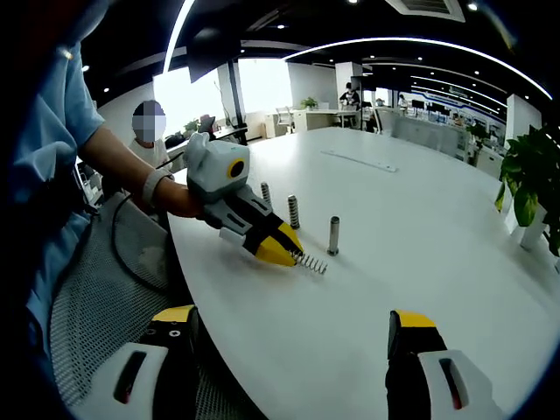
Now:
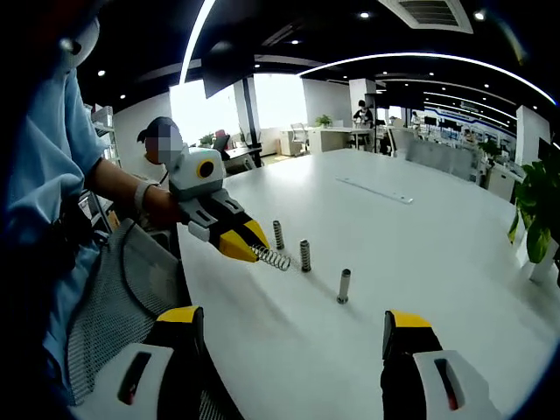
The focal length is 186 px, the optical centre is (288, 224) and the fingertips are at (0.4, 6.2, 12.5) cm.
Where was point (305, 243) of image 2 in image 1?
[293, 198]
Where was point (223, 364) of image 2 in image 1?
[222, 337]
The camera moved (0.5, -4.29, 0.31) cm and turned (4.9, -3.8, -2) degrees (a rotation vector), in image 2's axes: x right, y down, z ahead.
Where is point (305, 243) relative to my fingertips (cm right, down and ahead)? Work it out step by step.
Same point in image 1: (293, 198)
Lens distortion: small
With the camera's turn undone = (293, 198) rotated by (-4.9, 3.8, 2) degrees = (306, 214)
Parallax in y = 214 - 243 = -29 px
Pixels from centre = 214 - 224 = -10 px
Depth = (focal length · move down - pixels from centre · move ahead) / parallax = (186 · (-4.29) - (-10) · 0.31) / (-29) = (-797.94 - (-3.1)) / (-29) = -794.84 / (-29) = 27.4 cm
Right of the camera = (x - centre x) · depth / focal length = (305 - 288) · 27.4 / 186 = 2.5 cm
Down from the camera = (y - centre y) · depth / focal length = (243 - 224) · 27.4 / 186 = 2.8 cm
Offset = (right, down, depth) - fingertips = (2.5, 2.8, 27.4) - (0.4, 6.2, 12.5) = (2.1, -3.4, 14.9) cm
Between the fingers? no
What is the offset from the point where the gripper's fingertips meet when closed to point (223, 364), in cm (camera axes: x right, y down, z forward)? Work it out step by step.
Same point in image 1: (222, 337)
Lens distortion: too large to triangulate
Estimated depth ≈ 17.3 cm
Right of the camera ≈ -8.2 cm
Down from the camera ≈ 17.5 cm
Offset = (right, down, depth) - fingertips = (-8.2, 17.5, 17.3) - (0.4, 6.2, 12.5) = (-8.6, 11.3, 4.8) cm
Between the fingers? no
